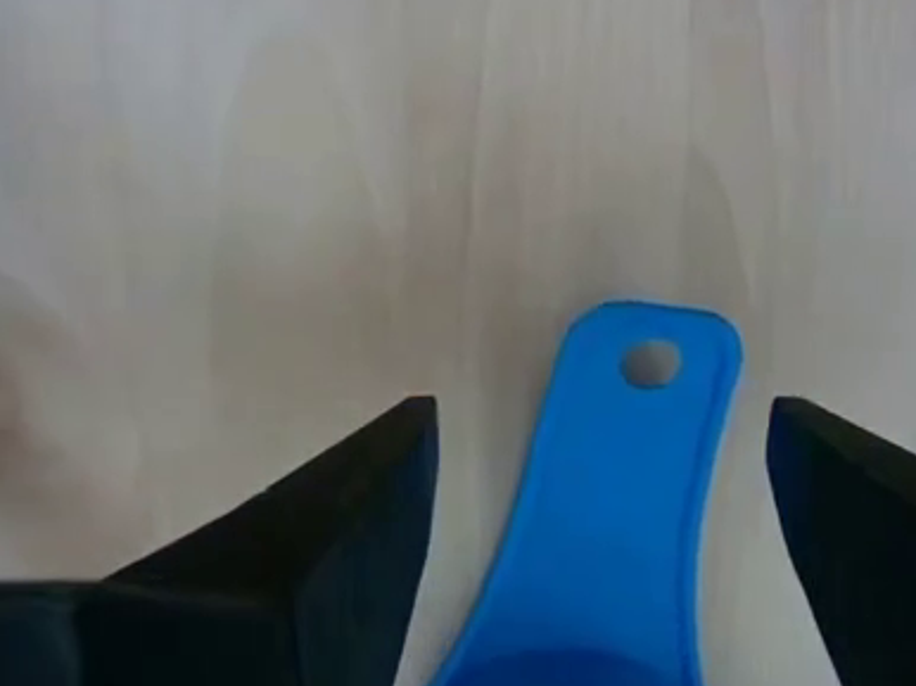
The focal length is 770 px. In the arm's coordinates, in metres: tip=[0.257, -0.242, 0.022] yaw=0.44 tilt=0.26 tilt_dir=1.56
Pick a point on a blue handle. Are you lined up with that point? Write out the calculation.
Blue handle: pixel (646, 364)
Going straight down, the gripper lands at: (570, 387)
Offset right in the picture ≈ 0.014 m
Offset up in the picture ≈ 0.003 m
Picture right, in the arm's axes = (cos(yaw), sin(yaw)) = (cos(0.44), sin(0.44)) = (0.905, 0.426)
Picture up, in the arm's axes = (-sin(yaw), cos(yaw)) = (-0.426, 0.905)
Move = offset right × picture right + offset up × picture up = 0.014 × (0.905, 0.426) + 0.003 × (-0.426, 0.905) = (0.011, 0.009) m
New position = tip + move = (0.257, -0.242) + (0.011, 0.009) = (0.268, -0.233) m
Distance to move = √(0.011² + 0.009²) = 0.014 m
Lined up (within 0.02 m)? 0.014 < 0.02, so yes
